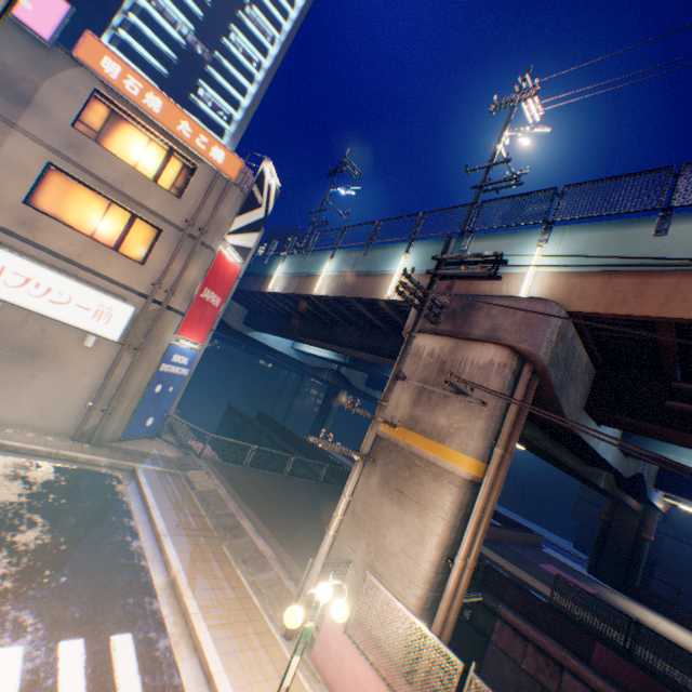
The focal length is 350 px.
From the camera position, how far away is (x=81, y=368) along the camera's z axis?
1251 cm

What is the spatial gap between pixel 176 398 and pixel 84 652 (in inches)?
479

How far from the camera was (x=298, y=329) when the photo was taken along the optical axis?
932 inches

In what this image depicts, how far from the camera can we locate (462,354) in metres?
9.23

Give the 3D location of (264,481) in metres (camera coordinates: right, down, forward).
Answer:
(-3.84, 6.39, 16.28)

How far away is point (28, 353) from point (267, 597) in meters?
11.0

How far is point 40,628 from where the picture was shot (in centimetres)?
564

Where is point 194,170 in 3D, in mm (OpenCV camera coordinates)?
(-6294, -7280, 14336)

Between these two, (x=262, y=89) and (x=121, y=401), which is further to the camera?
(x=262, y=89)

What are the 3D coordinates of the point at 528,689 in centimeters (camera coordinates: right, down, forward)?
(657, 1238, 1248)

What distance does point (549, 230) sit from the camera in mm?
9695

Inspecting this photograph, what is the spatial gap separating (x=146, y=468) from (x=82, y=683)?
8283 millimetres

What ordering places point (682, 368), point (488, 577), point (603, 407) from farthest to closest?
point (488, 577), point (603, 407), point (682, 368)

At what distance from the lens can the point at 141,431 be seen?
15070mm

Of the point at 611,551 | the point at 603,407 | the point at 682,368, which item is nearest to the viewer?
the point at 682,368

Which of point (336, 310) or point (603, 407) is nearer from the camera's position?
point (603, 407)

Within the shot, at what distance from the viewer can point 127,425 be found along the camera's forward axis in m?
14.1

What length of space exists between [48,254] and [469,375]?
13851mm

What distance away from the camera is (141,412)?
1451cm

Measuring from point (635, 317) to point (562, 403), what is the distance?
285 cm

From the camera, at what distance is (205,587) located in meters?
7.90

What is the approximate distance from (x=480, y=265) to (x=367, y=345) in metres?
11.1

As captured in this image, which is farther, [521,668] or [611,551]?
[611,551]
